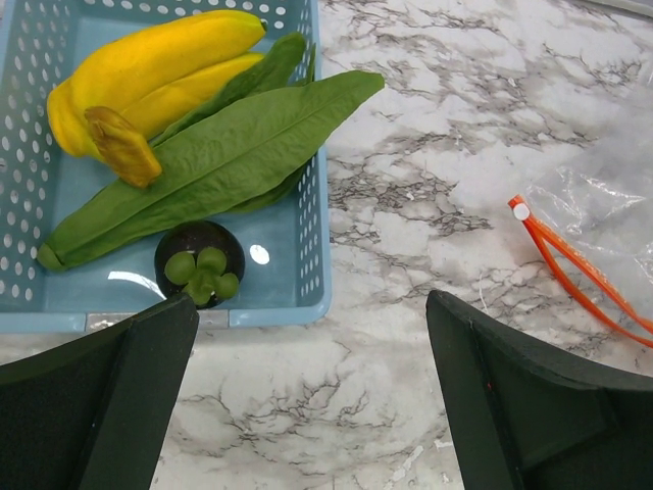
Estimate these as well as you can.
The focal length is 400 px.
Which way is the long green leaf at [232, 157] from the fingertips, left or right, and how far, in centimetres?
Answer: Roughly 6.0 cm left for the long green leaf at [232, 157].
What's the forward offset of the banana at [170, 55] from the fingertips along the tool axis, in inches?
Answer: Roughly 8.7 in.
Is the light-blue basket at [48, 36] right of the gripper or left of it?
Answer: Hmm, left.
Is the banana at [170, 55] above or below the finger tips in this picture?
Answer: In the picture, the banana at [170, 55] is above the finger tips.
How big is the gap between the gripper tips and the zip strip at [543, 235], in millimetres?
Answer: Around 312 mm to the zip strip at [543, 235].
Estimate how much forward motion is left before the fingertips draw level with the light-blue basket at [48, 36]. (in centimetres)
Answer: I'd say 24.7 cm.
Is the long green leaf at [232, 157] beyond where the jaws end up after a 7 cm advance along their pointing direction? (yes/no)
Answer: Yes
